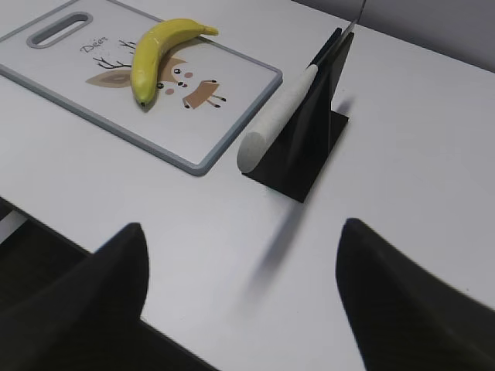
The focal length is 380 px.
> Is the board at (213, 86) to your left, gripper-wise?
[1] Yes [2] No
[1]
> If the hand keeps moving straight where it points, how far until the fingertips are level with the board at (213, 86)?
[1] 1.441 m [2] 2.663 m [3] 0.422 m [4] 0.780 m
[3]
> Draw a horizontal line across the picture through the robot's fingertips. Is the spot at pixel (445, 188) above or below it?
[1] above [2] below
[1]
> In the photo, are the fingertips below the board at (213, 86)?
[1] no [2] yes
[2]
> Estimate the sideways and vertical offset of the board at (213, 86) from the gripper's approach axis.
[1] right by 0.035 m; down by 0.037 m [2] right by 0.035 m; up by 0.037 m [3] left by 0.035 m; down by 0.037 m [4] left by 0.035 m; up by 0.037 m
[3]
